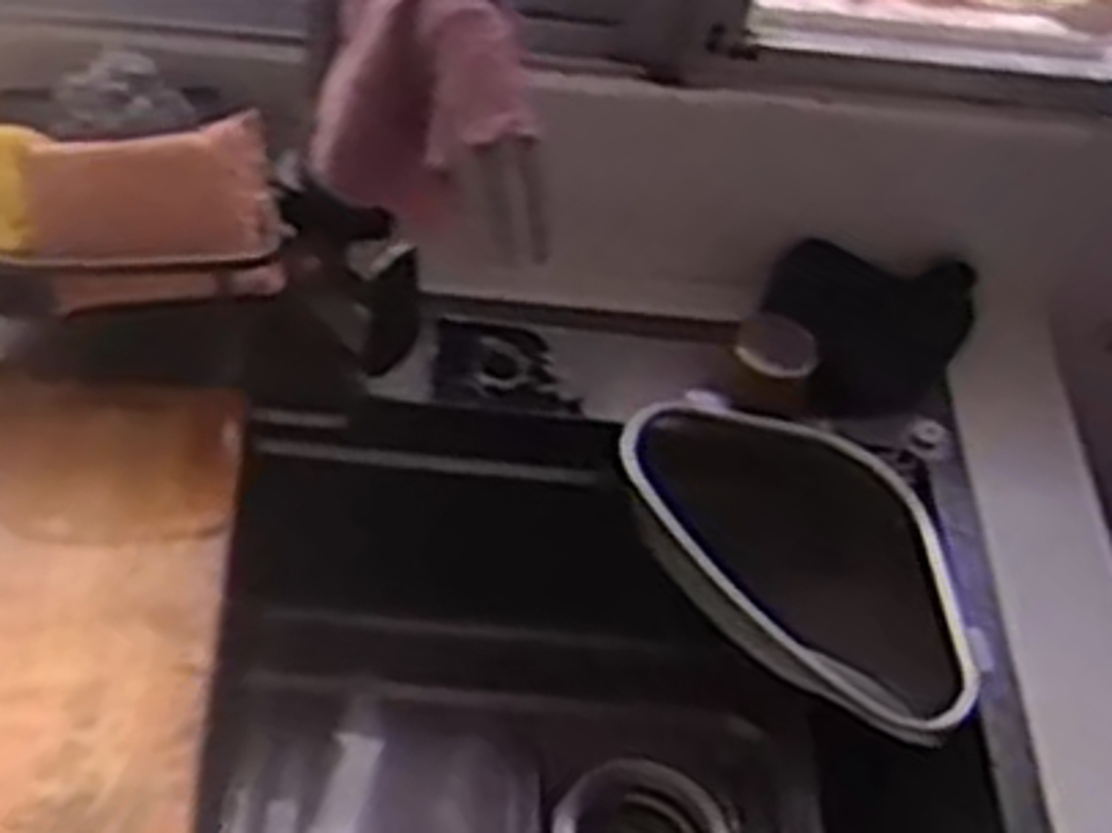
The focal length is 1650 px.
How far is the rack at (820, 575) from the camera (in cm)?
87.8
